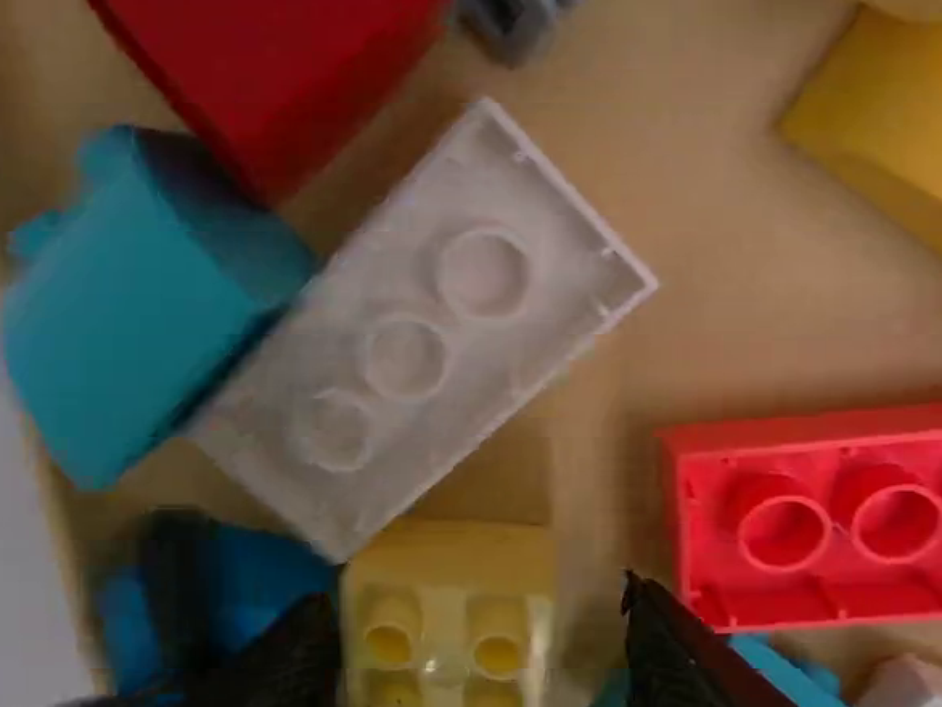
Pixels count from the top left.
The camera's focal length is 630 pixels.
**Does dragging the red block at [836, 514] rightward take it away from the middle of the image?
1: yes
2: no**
1

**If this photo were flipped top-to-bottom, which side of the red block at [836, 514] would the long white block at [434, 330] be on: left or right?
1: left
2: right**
1

